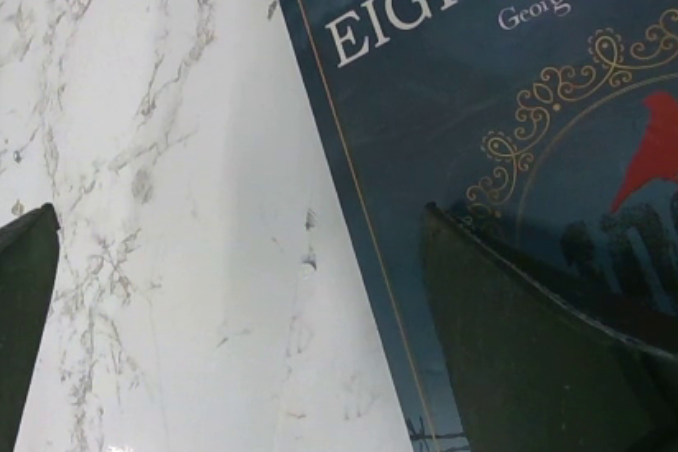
Only counting the approach direction, the navy book seen at 547,69 is forward of the fingertip plane by 19 mm.
Measured left/right from the fingertips, the navy book seen at 547,69 sits 67 mm right.
